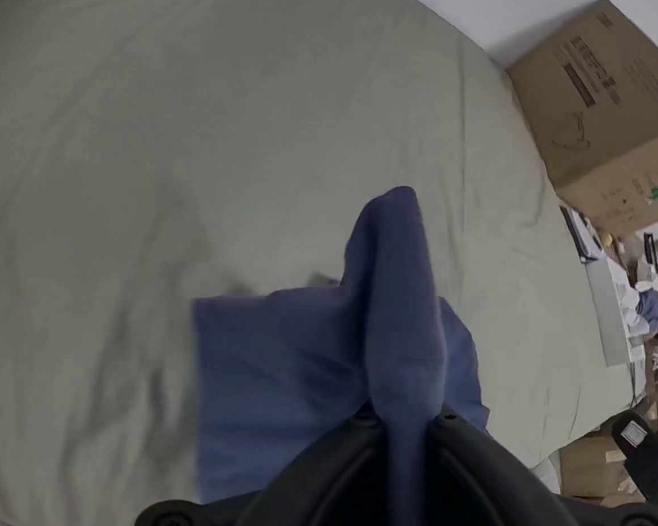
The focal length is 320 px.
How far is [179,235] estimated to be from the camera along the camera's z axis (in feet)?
0.807

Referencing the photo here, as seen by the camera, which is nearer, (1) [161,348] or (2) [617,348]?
(1) [161,348]

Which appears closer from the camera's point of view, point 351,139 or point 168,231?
point 168,231

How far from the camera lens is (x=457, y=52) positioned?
69.5 cm

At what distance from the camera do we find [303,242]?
29.5cm

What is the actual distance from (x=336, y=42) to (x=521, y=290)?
49.6 centimetres

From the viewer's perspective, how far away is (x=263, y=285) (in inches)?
10.42

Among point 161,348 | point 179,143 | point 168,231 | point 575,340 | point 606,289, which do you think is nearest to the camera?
point 161,348

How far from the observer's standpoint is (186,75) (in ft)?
0.964

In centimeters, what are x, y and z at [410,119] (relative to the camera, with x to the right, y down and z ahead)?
(11.5, -22.1, 44.6)

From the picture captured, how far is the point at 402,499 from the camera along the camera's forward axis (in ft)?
0.242

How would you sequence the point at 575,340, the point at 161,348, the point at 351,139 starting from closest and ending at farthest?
1. the point at 161,348
2. the point at 351,139
3. the point at 575,340

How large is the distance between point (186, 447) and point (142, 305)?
0.341 feet

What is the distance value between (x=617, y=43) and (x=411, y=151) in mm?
824

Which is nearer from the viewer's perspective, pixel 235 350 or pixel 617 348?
pixel 235 350

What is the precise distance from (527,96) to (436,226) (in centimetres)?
80.6

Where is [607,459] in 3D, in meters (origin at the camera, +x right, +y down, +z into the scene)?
(1.021, 0.799, 0.754)

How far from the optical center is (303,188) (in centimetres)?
31.5

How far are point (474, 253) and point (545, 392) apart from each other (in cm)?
24.9

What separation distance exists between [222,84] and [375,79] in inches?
9.64

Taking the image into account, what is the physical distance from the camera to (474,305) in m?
0.372

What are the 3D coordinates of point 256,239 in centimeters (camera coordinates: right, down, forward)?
(-6.3, -2.0, 27.5)

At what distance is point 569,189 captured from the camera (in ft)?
2.156
